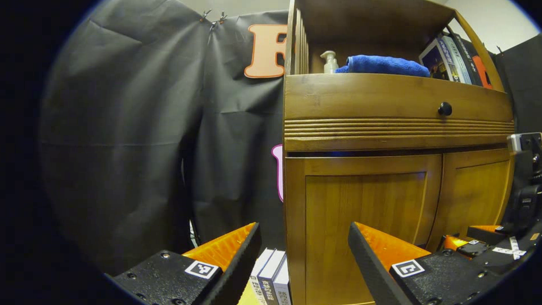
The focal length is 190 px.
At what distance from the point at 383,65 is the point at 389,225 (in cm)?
32.0

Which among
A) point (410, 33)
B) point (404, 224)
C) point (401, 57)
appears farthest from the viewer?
point (401, 57)

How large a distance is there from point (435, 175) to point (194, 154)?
0.659 metres

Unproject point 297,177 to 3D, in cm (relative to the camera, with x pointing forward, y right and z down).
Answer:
(26.7, 3.9, 4.3)

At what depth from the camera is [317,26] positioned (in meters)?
0.513

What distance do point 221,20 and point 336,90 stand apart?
37.90 inches

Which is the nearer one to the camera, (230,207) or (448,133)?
(448,133)

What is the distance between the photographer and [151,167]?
0.421 m

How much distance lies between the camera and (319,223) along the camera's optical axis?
263 millimetres

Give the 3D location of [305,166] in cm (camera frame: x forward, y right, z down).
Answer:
(26.4, 5.1, 2.4)

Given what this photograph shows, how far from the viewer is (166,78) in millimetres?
496

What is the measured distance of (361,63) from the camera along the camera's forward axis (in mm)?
258

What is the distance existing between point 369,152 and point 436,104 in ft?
0.515

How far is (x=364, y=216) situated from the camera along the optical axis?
0.242 meters

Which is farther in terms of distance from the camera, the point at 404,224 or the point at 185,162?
the point at 185,162

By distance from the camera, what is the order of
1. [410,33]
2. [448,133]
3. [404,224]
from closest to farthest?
[448,133], [404,224], [410,33]

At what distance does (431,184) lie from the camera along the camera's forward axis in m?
0.204

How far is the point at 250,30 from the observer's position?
0.704 meters

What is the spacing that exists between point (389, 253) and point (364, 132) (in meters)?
0.199

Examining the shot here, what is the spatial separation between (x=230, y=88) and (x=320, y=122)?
21.38 inches

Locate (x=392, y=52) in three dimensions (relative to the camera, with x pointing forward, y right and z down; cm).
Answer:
(51.0, 47.6, -46.8)

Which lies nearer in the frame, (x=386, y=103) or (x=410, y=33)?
(x=386, y=103)

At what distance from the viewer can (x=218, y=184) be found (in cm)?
61.1
